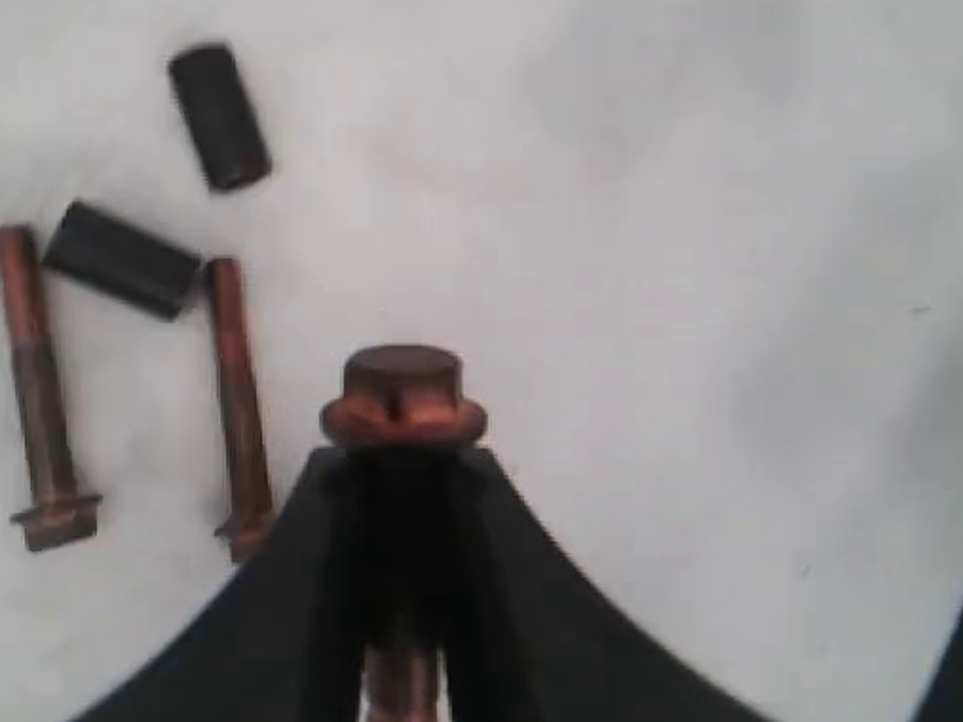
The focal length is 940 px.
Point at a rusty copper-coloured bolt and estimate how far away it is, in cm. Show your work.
Pixel: (59, 517)
Edge pixels: (41, 279), (58, 547)
Size in the image = sqrt((58 - 41)**2 + (547 - 279)**2) = 269 px
Real size ~ 5.7 cm
Depth = focal length * real size / size in the image = 940 * 5.7 / 269 = 19.9 cm
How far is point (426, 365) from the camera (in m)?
0.107
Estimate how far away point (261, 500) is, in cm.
21.5
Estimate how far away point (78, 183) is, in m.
0.217
